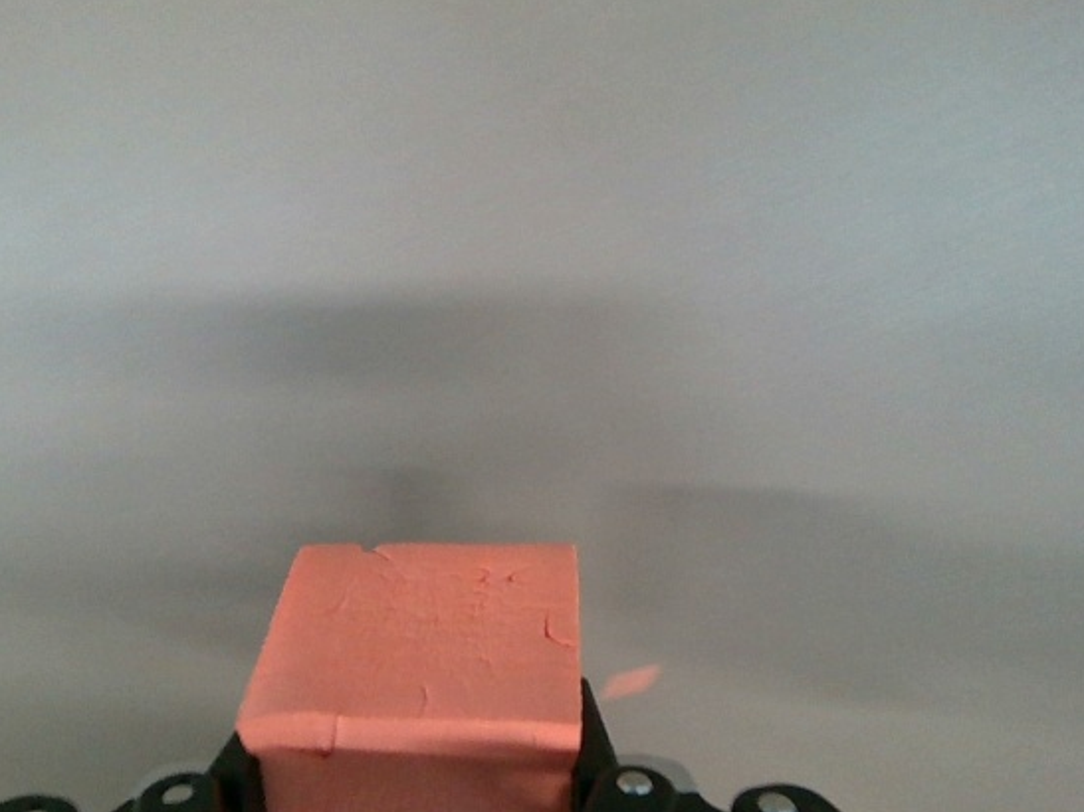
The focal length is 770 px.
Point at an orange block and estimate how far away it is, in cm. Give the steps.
Position in the image: (409, 719)
Edge pixels: (238, 725), (579, 725)
Span in the image = 579 - 238 = 341 px
Actual span ≈ 5.7 cm
Distance from the camera = focal length · actual span / span in the image = 770 · 5.7 / 341 = 12.9 cm
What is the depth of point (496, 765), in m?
0.13
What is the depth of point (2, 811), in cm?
10.6
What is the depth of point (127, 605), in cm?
28.9
